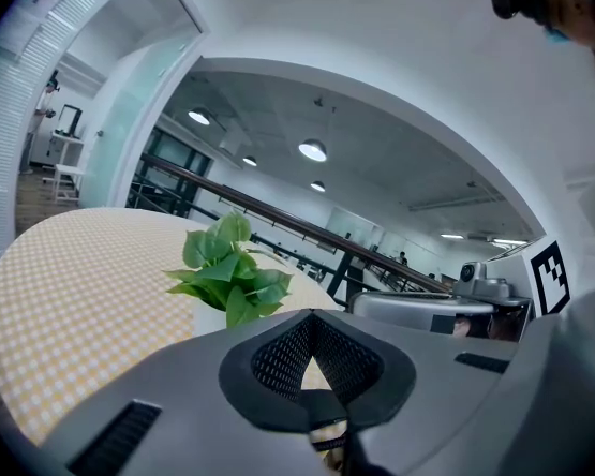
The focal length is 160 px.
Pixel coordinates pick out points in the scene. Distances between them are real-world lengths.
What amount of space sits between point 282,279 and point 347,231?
19.460 feet

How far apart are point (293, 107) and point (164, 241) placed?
3.917 m

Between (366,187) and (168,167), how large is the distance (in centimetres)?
564.0

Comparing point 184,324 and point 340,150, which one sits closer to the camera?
point 184,324

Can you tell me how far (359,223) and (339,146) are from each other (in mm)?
2989

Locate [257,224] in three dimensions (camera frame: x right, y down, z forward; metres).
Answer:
(-1.616, -0.536, 6.496)

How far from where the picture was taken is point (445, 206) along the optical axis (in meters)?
3.657

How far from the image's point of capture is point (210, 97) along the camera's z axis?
3.131 metres

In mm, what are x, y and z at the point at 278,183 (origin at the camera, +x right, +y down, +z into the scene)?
(-725, -1981, 5728)

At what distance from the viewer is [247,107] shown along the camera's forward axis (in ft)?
11.593

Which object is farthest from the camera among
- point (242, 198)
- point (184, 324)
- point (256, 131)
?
point (256, 131)

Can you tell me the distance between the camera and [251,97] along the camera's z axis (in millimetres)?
3052

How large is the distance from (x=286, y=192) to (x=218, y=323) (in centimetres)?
581.1

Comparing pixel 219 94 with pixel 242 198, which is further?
pixel 219 94

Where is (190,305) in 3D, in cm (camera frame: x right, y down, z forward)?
(-22.3, 14.1, 29.6)

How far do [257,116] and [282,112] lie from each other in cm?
98.2

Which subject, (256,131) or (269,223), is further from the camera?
(269,223)

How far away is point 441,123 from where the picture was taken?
777 mm

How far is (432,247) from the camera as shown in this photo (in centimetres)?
503.9

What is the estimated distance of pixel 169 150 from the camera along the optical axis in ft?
12.563

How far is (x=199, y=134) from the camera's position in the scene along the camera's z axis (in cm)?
387.0

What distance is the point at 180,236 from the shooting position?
1.878ft

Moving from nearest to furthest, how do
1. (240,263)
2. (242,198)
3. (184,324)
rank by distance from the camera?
(240,263) < (184,324) < (242,198)
